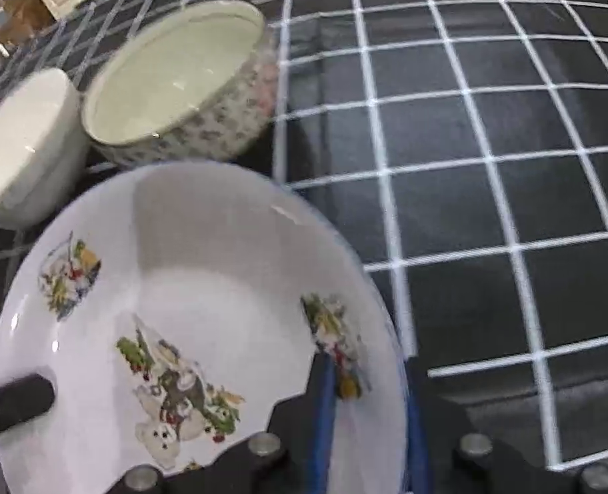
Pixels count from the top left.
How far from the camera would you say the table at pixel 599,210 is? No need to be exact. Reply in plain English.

Depth: 15 centimeters.

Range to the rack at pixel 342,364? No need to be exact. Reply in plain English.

I can't tell, because I don't see any rack.

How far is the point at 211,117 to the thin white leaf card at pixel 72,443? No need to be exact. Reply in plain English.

There isn't a thin white leaf card in this view.

